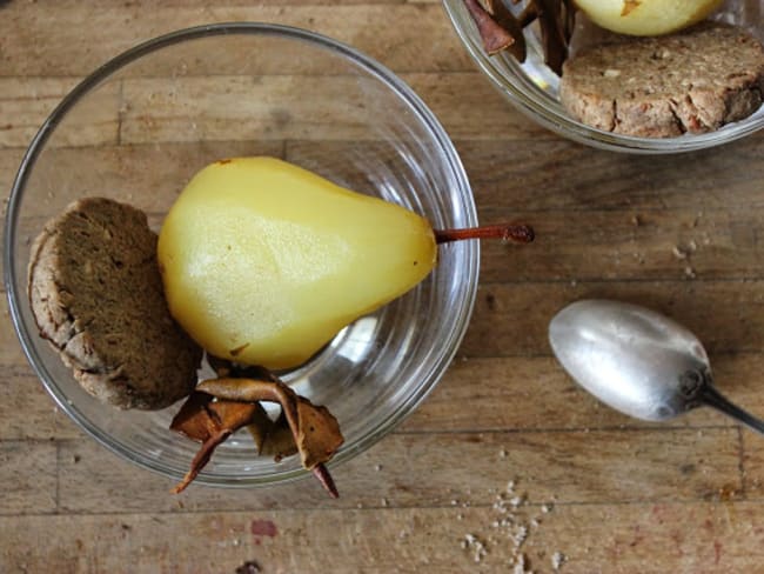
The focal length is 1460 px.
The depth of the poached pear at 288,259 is 43.4 cm.
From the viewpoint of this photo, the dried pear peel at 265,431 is 45.0 cm away.
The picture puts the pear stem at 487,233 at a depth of 43.8 cm.
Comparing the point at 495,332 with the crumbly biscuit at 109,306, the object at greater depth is the point at 495,332.
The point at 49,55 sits 51.1 cm from the camera.
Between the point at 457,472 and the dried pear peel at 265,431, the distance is 8.9 cm.
